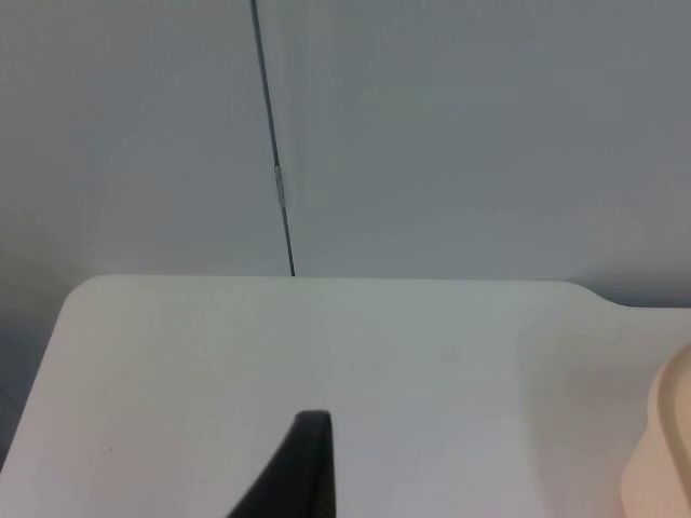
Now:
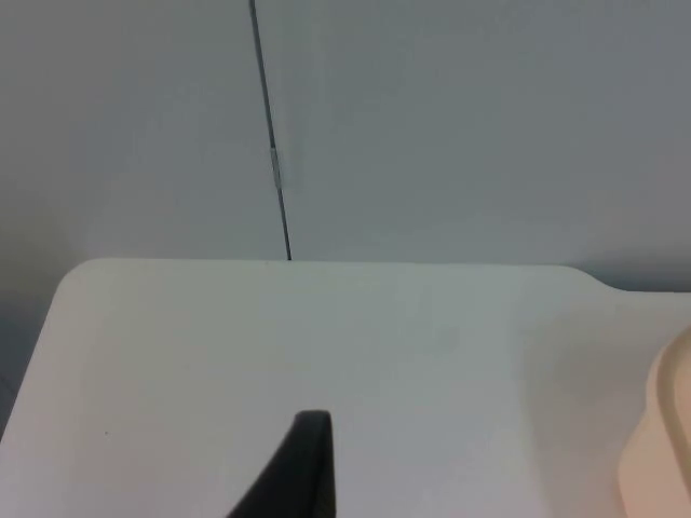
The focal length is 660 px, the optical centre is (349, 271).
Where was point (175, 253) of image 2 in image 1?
[179, 270]
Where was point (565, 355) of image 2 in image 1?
[567, 371]
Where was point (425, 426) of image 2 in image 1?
[428, 443]
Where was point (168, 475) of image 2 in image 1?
[172, 492]
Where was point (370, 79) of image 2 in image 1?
[372, 99]
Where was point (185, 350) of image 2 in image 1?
[188, 367]
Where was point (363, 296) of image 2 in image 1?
[365, 312]
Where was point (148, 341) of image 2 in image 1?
[152, 358]
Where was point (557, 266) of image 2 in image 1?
[559, 281]
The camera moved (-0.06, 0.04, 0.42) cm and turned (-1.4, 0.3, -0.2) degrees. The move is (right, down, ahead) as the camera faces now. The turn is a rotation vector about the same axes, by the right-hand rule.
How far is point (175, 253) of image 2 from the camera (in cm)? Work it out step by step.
Match in image 1: (179, 270)
Lens distortion: small
With the camera's turn undone = (179, 270) rotated by (1.4, -0.3, 0.2) degrees = (175, 253)
Disparity in x = 175 − 175 = 0 px, too small to triangulate
Estimated depth ≈ 64.8 cm
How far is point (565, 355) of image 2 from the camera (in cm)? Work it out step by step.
Match in image 1: (567, 371)
Lens distortion: small
With the camera's turn undone = (567, 371) rotated by (1.4, -0.3, 0.2) degrees = (562, 355)
Disparity in x = 562 − 565 = -3 px, too small to triangulate
Estimated depth ≈ 57.9 cm
